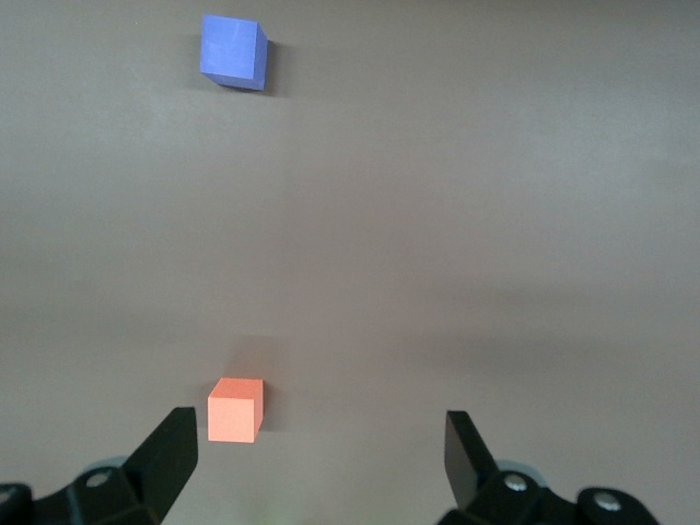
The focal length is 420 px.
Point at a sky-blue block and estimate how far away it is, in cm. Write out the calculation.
Location: (234, 43)
Endpoints: (201, 48), (265, 55)
Apparent size = √((265 − 201)² + (55 − 48)²) = 64 px
Real size ≈ 7.2 cm
Depth = focal length × real size ÷ apparent size = 420 × 7.2 ÷ 64 = 47.2 cm
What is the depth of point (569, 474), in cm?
64.3
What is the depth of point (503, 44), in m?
0.52
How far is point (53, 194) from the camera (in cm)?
55.0
